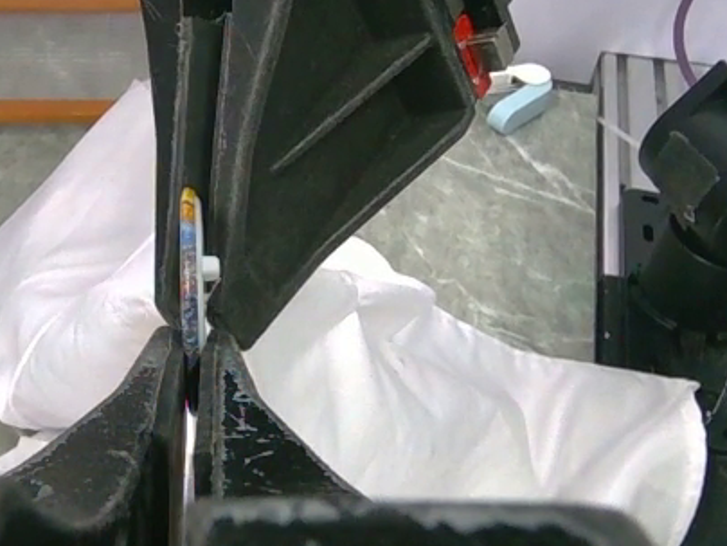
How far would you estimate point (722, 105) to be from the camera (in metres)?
0.41

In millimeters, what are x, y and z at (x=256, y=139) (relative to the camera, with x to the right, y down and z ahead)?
(-22, -27, 157)

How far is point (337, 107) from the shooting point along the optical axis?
0.17 m

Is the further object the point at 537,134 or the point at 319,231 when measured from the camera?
the point at 537,134

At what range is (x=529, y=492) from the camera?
394 millimetres

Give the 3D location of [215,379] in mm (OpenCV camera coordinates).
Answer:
(-22, 15, 112)

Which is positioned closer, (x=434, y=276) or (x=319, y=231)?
(x=319, y=231)

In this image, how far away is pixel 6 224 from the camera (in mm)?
501

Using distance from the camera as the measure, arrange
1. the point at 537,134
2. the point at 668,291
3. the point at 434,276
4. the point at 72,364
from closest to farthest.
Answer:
1. the point at 72,364
2. the point at 668,291
3. the point at 434,276
4. the point at 537,134

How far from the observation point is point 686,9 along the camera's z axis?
684mm

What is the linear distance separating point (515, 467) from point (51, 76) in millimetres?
479

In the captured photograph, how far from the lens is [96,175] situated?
0.52 meters

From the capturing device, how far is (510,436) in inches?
16.23

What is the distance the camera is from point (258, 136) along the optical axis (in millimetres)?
156

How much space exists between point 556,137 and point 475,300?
0.19m

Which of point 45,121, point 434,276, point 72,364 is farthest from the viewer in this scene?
point 45,121

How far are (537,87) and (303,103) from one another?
0.50 meters

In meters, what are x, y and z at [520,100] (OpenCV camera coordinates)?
(0.118, -0.133, 0.623)

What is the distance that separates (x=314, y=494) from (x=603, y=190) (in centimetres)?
54.1

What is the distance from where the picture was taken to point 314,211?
17.1 centimetres

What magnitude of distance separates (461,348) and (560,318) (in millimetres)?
87

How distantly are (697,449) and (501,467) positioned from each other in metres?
0.09

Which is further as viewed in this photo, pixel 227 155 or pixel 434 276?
pixel 434 276
